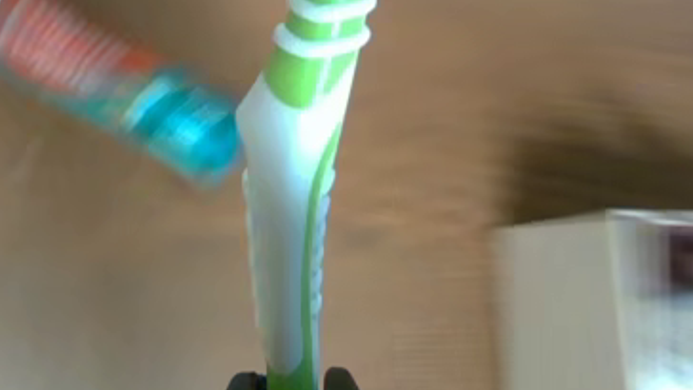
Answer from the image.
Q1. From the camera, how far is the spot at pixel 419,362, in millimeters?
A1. 336

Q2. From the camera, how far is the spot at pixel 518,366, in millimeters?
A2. 331

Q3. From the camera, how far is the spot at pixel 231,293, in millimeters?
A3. 302

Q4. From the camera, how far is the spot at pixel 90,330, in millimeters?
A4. 273

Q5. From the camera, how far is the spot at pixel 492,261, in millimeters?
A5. 358

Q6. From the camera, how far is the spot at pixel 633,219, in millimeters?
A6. 285

